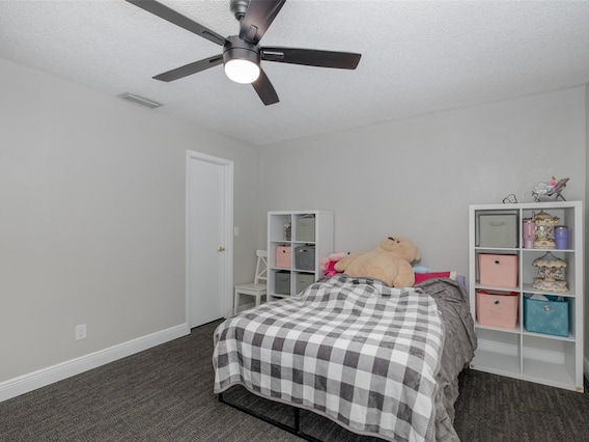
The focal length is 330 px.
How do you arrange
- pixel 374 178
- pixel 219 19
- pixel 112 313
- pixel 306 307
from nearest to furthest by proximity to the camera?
pixel 219 19 → pixel 306 307 → pixel 112 313 → pixel 374 178

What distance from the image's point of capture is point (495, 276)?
106 inches

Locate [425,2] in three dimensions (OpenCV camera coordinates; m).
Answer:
(0.69, -1.15, 1.69)

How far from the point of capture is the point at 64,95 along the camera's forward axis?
272 centimetres

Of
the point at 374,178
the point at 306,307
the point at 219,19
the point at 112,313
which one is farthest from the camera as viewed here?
the point at 374,178

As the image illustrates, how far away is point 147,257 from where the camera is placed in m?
3.34

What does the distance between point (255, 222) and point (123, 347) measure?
7.21ft

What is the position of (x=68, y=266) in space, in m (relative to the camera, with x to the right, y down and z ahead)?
(-1.84, 0.37, 2.75)

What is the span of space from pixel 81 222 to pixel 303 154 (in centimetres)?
255

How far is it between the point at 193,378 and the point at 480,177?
3136 millimetres

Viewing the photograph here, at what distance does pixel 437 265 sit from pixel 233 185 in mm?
2627

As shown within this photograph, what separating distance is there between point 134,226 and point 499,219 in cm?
332

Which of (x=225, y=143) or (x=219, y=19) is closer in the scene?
(x=219, y=19)

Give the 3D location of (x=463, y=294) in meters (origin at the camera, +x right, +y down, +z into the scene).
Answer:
(1.45, 0.63, 2.73)

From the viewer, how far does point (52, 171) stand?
105 inches

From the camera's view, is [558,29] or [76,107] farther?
[76,107]

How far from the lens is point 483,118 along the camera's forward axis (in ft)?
10.1

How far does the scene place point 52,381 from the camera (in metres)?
2.61

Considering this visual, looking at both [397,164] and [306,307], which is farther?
[397,164]

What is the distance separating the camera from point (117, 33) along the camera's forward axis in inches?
80.9

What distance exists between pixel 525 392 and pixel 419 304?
1.01 meters

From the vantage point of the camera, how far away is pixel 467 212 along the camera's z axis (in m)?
3.13

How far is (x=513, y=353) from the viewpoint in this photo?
2.92 metres
